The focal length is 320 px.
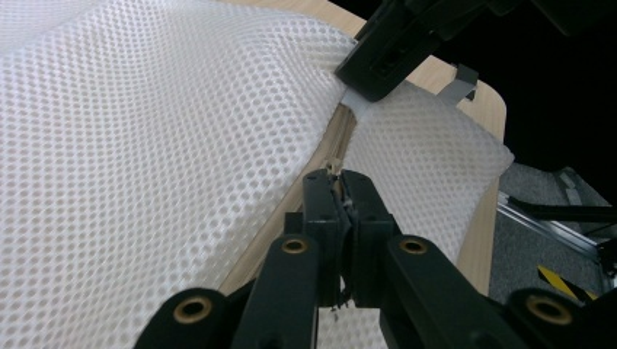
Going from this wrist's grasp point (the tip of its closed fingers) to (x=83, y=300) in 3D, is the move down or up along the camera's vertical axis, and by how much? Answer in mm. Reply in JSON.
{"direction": "down", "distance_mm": 44}

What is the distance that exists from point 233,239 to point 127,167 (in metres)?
0.086

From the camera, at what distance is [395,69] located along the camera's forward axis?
145 millimetres

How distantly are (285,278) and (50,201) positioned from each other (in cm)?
13.8

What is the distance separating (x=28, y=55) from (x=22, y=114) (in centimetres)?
3.4

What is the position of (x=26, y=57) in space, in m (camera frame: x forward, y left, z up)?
(0.161, 0.144, 0.060)

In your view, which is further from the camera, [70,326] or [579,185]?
[579,185]

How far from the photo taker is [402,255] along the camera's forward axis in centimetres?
6.6

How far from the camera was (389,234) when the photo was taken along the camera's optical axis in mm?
75

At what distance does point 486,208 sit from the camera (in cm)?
21.2

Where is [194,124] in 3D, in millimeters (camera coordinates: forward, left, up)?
(157, 57, 25)

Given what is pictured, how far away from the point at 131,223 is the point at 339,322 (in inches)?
4.09

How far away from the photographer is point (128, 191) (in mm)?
153

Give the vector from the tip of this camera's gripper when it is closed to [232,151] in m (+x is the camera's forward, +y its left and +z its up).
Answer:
(0.029, 0.044, 0.018)

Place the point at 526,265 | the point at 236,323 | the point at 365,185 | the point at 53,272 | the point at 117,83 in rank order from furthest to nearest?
the point at 526,265 > the point at 117,83 > the point at 53,272 > the point at 365,185 > the point at 236,323

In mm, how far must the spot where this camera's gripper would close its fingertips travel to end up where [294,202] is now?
15

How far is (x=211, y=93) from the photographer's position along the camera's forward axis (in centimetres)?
15.8

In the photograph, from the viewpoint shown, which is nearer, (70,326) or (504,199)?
(70,326)

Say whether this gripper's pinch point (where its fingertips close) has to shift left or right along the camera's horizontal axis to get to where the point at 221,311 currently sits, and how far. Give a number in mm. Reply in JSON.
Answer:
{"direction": "left", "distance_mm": 25}

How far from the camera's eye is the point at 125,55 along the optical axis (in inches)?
7.29

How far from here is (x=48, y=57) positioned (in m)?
0.165

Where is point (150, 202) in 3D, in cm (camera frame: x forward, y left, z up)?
(14.9, 7.5, -1.3)

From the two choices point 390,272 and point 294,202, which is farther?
point 294,202

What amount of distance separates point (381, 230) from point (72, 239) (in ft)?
0.451

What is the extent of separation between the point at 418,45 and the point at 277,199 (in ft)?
0.295

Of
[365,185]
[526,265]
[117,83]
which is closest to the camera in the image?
[365,185]

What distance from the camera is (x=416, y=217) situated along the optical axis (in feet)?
0.522
